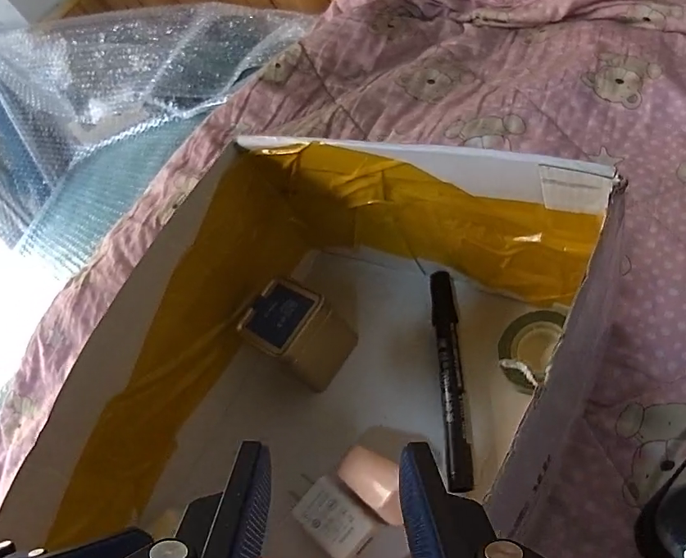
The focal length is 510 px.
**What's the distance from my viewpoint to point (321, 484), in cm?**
roughly 25.3 cm

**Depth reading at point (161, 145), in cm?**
roughly 65.5 cm

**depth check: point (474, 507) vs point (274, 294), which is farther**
point (274, 294)

